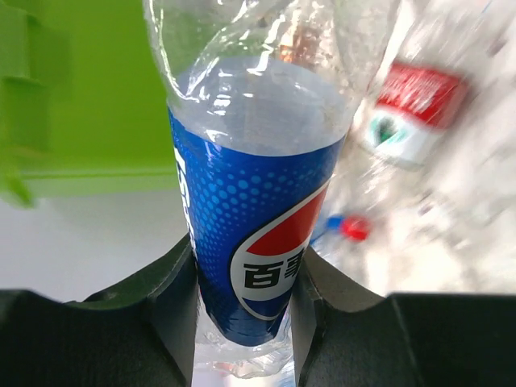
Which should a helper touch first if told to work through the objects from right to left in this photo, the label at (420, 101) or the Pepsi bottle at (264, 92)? the label
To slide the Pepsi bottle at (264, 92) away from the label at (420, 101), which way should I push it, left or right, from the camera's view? left
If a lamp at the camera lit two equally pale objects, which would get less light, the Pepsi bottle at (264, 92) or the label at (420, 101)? the label
